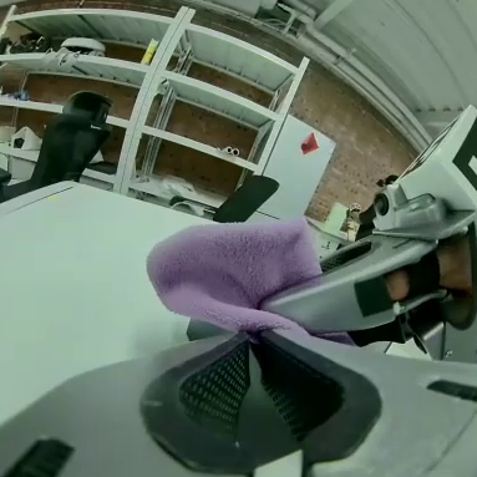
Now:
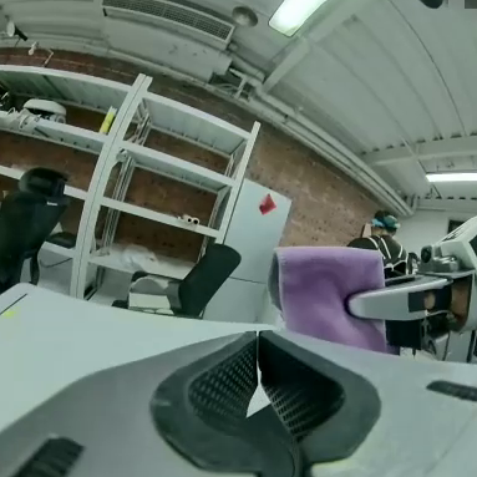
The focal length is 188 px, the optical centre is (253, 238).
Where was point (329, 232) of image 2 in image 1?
[370, 187]
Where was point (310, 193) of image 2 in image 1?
[356, 143]
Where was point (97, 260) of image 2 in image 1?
[137, 186]
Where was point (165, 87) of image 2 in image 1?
[207, 21]
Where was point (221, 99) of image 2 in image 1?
[267, 34]
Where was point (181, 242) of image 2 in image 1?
[218, 177]
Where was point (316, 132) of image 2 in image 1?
[370, 78]
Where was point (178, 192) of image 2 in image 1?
[218, 126]
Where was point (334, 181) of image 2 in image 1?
[383, 134]
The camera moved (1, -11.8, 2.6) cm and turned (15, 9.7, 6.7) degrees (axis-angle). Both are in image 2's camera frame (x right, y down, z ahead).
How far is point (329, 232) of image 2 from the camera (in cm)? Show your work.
In image 1: (370, 187)
Lens distortion: too large to triangulate
Estimated depth ≈ 285.6 cm
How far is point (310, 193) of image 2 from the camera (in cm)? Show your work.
In image 1: (356, 143)
Lens distortion: too large to triangulate
Estimated depth ≈ 260.4 cm
